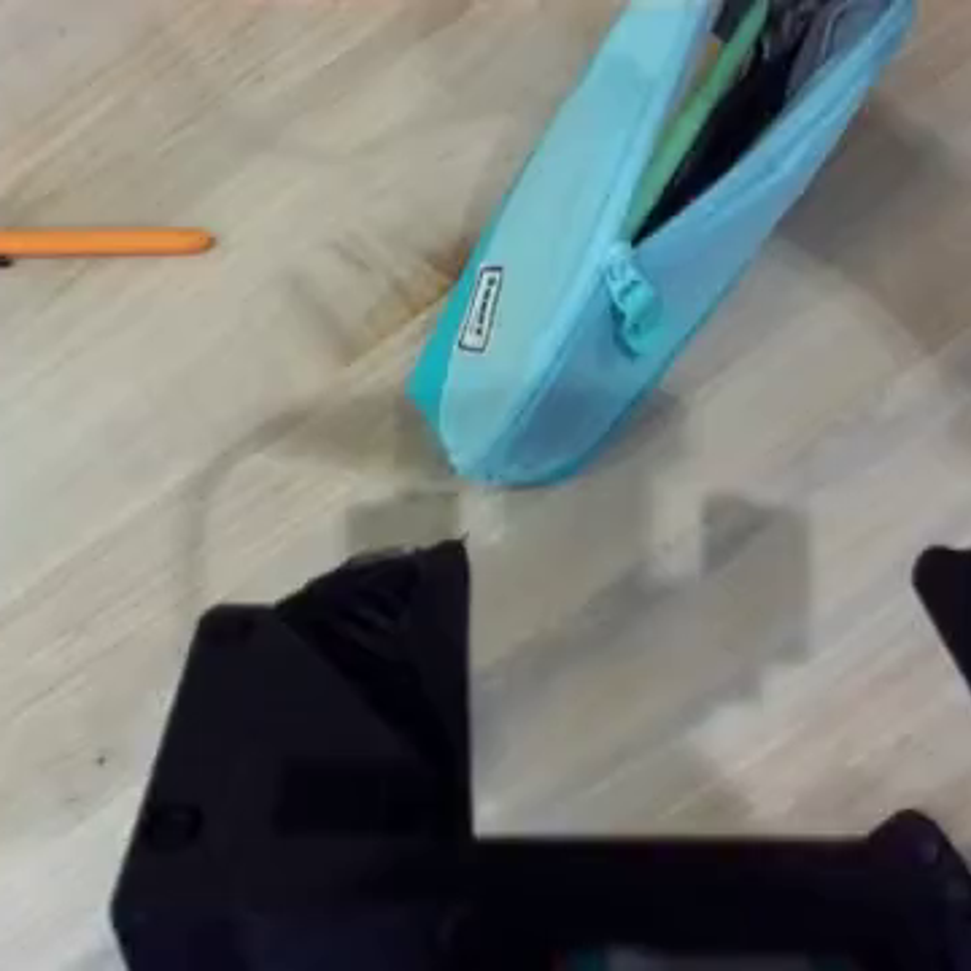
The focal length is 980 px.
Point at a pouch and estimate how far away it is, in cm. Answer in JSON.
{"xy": [578, 306], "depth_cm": 31.5}
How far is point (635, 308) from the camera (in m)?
0.314
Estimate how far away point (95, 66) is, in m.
0.402
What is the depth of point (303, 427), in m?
0.406
